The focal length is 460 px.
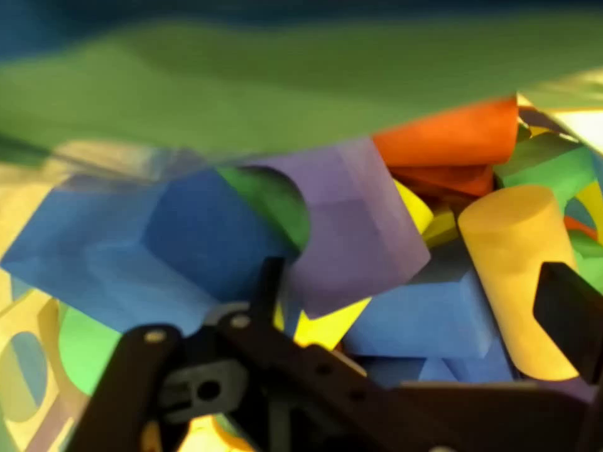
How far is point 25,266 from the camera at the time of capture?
132 millimetres

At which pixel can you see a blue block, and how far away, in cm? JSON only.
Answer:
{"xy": [215, 232], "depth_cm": 13.7}

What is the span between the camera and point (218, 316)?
0.390 ft

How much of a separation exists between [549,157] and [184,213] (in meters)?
0.154

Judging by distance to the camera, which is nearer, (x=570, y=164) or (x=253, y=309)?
(x=253, y=309)

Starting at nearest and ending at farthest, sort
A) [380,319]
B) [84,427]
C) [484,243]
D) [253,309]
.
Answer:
[84,427] → [253,309] → [484,243] → [380,319]

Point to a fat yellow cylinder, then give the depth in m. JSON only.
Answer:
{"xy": [510, 269], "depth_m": 0.176}

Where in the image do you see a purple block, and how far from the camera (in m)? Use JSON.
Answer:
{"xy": [359, 232], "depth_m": 0.147}

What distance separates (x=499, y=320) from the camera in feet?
0.635

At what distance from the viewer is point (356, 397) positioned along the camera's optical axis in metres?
0.082

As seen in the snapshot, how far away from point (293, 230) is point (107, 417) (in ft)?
0.272

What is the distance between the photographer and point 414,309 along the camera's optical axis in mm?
195

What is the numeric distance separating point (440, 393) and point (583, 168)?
14.8 cm

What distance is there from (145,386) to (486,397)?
0.067m

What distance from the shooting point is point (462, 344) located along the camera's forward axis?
195 millimetres

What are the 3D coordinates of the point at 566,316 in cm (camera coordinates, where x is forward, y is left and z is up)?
(13.7, -8.2, -2.8)

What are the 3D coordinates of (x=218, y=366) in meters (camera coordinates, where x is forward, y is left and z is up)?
(0.110, 0.019, -0.033)

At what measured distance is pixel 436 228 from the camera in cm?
20.5

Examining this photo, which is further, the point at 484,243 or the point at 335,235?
the point at 484,243

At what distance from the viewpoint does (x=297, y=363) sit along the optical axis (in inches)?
3.60
